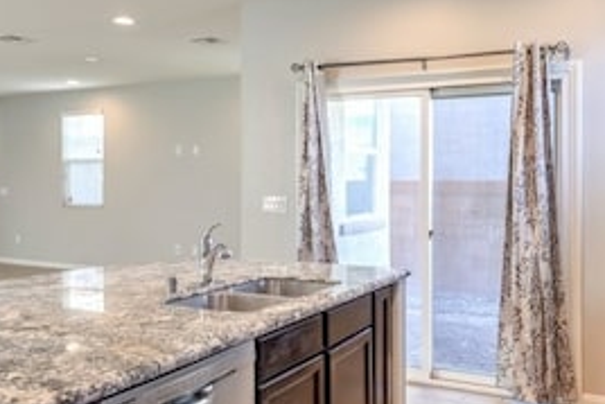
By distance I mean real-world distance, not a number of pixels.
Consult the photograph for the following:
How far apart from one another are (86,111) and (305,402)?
812 centimetres

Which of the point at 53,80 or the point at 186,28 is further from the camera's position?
the point at 53,80

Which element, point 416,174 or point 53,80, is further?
point 53,80

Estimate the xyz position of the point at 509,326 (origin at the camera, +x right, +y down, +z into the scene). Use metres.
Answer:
(1.27, 0.76, 3.82)

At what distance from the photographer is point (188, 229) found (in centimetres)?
862

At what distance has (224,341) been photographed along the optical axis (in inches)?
71.3

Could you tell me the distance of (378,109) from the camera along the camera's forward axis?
14.7ft

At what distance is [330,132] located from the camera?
4.50 meters

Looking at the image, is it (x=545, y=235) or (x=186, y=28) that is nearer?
(x=545, y=235)

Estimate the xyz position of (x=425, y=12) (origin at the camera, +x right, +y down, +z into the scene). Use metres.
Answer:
(0.83, -1.27, 4.15)

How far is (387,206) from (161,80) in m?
5.19

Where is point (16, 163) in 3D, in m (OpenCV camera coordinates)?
(-4.40, -0.61, 10.08)

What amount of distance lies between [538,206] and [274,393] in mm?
2257

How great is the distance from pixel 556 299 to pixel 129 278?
2423mm

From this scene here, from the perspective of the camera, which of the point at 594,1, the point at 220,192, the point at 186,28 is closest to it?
the point at 594,1

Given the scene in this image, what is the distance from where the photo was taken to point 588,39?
144 inches

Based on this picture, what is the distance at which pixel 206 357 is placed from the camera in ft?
5.83

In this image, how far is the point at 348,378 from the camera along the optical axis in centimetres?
262

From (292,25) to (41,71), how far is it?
4.51 metres

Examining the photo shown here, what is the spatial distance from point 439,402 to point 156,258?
576 cm

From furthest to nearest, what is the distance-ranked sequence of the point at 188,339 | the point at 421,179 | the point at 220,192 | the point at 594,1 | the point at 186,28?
the point at 220,192 → the point at 186,28 → the point at 421,179 → the point at 594,1 → the point at 188,339

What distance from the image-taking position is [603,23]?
3615mm

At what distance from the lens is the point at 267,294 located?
9.43ft
